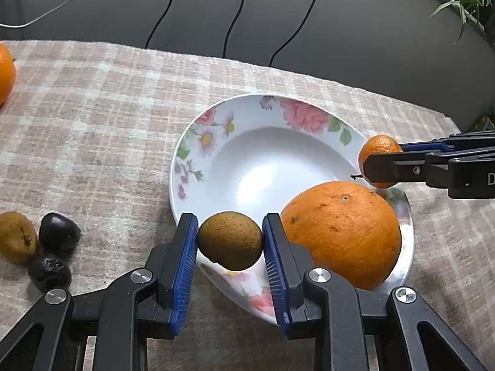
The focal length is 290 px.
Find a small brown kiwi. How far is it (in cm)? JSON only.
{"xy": [231, 239], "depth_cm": 10.6}
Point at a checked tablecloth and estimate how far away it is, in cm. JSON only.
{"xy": [105, 127], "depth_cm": 20.5}
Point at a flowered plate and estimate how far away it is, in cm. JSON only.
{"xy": [236, 127], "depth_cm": 20.8}
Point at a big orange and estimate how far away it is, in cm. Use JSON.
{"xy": [343, 234], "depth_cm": 11.9}
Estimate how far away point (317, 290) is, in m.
0.071
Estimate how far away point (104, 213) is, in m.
0.161
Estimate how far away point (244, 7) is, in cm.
39.3
